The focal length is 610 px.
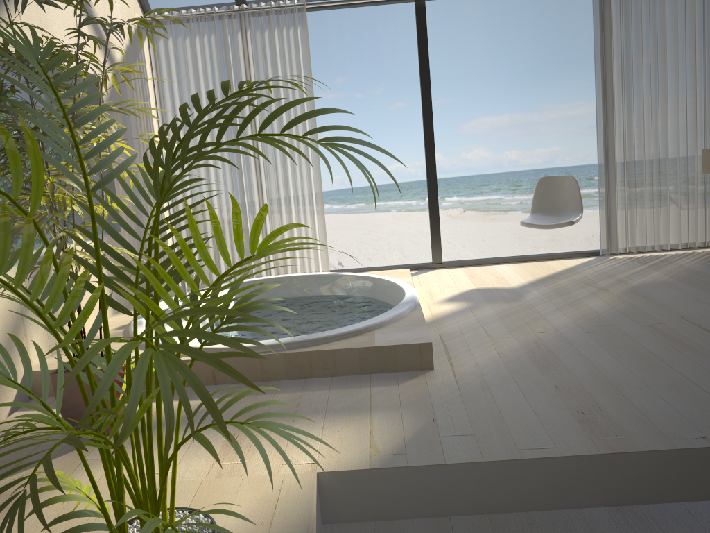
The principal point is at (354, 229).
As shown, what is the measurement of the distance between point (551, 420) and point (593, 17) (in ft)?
11.0

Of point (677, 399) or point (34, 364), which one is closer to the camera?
point (677, 399)

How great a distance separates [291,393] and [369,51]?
1304 centimetres

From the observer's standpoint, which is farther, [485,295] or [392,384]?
[485,295]

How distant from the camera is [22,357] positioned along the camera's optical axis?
118 centimetres

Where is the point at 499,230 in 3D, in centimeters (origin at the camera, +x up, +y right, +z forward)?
(-3, 352, 1494)

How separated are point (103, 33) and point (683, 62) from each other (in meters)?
4.02

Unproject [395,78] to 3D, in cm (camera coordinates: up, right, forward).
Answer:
(361, 97, 1469)

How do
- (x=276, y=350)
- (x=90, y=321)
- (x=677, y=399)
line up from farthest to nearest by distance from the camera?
(x=90, y=321)
(x=276, y=350)
(x=677, y=399)

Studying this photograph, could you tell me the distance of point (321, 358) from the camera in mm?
2697

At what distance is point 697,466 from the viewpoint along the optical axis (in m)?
1.87

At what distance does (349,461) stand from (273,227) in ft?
9.58

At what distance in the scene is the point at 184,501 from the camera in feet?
5.94

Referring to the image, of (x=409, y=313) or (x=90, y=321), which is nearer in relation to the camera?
(x=409, y=313)

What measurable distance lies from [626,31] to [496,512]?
3804 millimetres

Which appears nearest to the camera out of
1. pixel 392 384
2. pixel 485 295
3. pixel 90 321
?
pixel 392 384

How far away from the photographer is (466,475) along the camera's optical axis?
1892mm

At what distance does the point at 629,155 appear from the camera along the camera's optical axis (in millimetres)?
4612

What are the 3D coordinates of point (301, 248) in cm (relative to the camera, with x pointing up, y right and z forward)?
(-3, -9, 105)

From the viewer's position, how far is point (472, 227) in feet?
49.3

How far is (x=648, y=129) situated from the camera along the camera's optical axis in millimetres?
4556

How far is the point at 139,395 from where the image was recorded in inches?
32.6

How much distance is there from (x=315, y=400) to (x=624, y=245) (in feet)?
10.4
